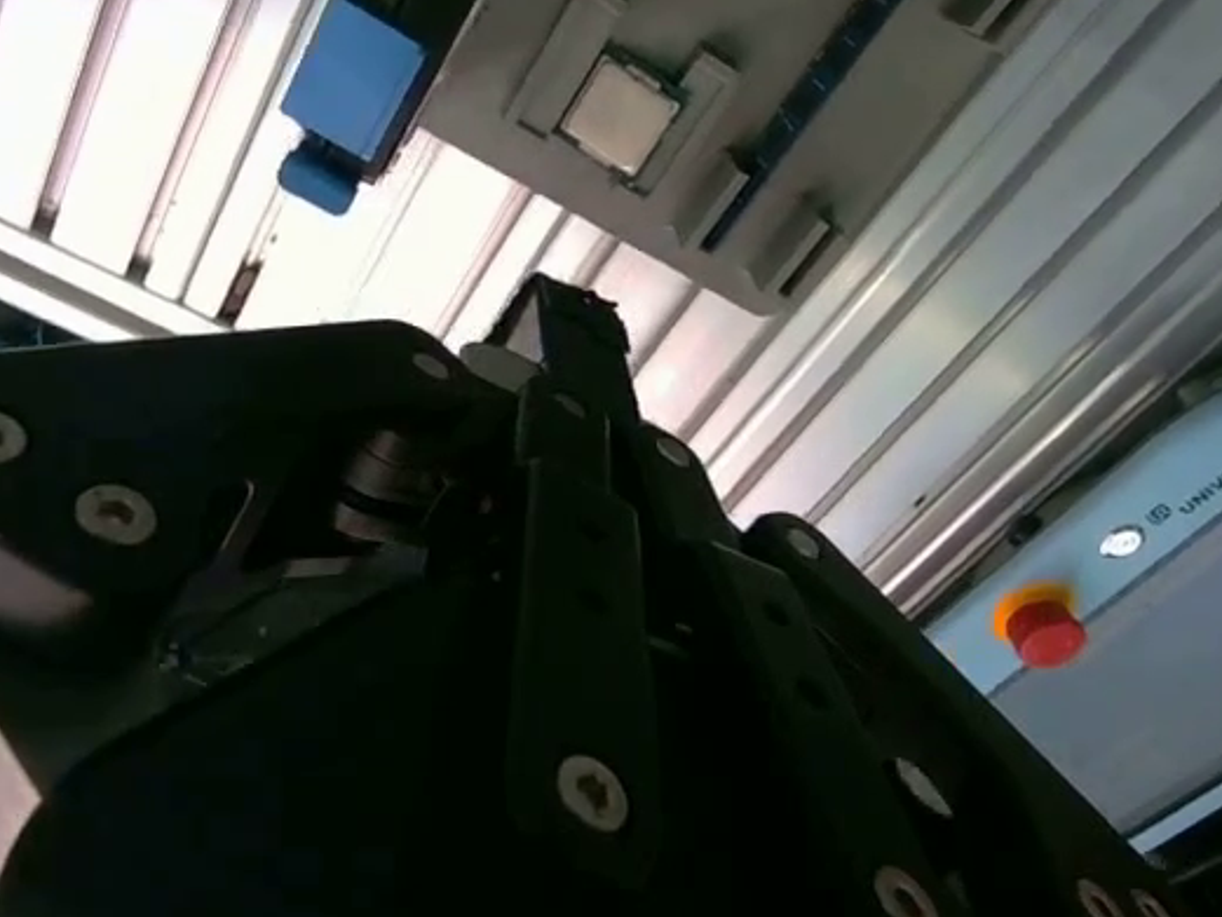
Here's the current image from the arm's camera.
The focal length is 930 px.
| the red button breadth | 2.7 cm |
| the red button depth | 39.6 cm |
